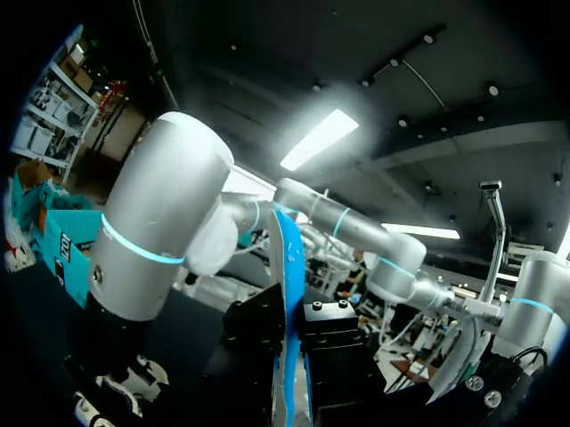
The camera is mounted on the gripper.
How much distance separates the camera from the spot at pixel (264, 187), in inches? 172.6 in
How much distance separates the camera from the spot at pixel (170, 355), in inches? 12.9 in
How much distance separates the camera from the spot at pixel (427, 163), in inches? 74.3 in
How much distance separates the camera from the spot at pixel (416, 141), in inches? 62.6 in
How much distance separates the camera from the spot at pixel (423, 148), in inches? 60.6 in
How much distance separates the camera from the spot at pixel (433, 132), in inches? 53.6 in
